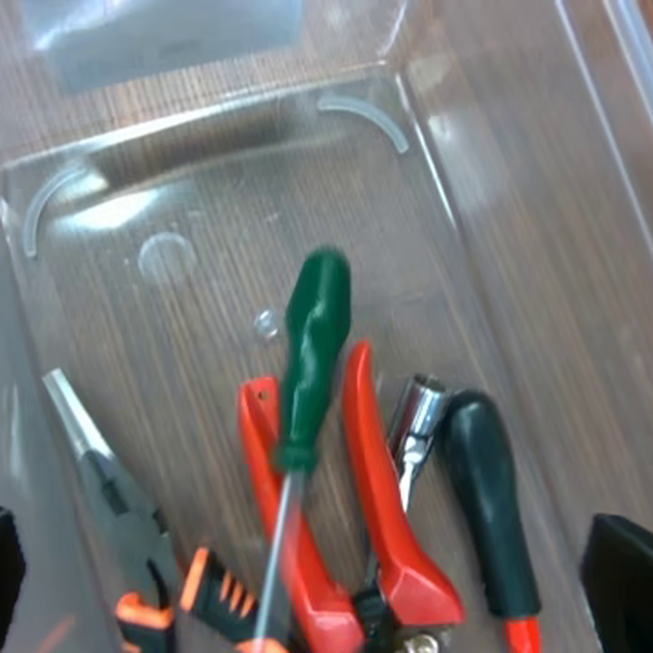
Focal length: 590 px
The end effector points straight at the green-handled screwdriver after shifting 0.5 cm to the right and 0.0 cm up.
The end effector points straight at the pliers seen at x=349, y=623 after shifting 1.5 cm to the right and 8.9 cm down.
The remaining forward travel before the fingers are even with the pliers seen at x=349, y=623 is 5.6 cm.
